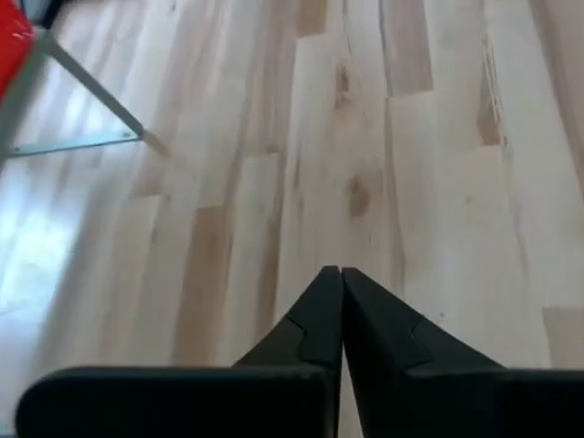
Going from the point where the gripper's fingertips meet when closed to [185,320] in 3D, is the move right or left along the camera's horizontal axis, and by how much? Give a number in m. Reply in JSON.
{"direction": "left", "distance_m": 0.101}

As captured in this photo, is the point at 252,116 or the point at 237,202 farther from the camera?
the point at 252,116

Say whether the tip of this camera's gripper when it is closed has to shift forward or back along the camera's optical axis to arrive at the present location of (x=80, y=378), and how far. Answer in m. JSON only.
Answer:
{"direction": "back", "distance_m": 0.074}

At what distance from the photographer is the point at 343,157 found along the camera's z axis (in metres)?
0.342

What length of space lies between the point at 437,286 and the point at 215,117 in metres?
0.277

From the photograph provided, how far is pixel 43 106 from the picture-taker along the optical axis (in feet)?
1.751

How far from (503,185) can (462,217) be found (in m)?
0.038

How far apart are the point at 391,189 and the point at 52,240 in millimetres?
351

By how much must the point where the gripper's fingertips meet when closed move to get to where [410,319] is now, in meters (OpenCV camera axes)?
(0.009, -0.001, -0.036)

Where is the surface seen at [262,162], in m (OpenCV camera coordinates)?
(-0.028, -0.053, 0.370)

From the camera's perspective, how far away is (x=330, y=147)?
1.152 feet

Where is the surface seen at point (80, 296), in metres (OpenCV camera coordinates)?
(-0.200, 0.073, 0.375)

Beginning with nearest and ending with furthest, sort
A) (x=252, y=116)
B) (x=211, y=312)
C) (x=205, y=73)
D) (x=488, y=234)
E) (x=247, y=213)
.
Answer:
1. (x=488, y=234)
2. (x=211, y=312)
3. (x=247, y=213)
4. (x=252, y=116)
5. (x=205, y=73)

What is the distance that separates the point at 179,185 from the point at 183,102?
4.34 inches

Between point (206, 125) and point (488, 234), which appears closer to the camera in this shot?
point (488, 234)

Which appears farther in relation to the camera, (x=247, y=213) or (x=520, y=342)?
(x=247, y=213)

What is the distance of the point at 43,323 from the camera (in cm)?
37.6

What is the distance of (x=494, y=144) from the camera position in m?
0.301

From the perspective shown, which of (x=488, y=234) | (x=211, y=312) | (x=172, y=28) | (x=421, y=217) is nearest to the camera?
(x=488, y=234)

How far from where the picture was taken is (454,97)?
0.330 metres

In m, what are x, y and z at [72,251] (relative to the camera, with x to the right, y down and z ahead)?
(-0.223, 0.033, 0.404)

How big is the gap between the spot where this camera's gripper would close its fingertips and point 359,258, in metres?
0.194

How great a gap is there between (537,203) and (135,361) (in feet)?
1.092

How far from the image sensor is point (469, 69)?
1.107 ft

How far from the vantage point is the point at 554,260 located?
25.3cm

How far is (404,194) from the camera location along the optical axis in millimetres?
308

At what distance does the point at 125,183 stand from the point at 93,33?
0.300 metres
